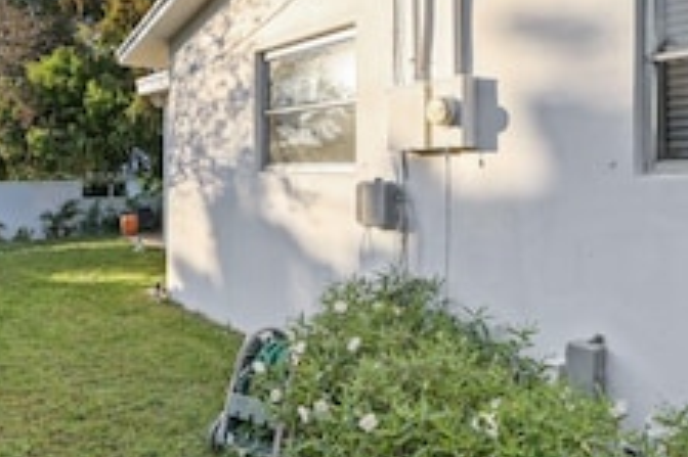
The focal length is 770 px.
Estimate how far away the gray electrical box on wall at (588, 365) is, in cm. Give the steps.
Endpoints: (599, 334), (599, 397)
Actual span: about 31.4 cm
Apparent span = 397 - 334 = 63 px
Distance = focal length * actual span / apparent span = 770 * 31.4 / 63 = 383.8 cm
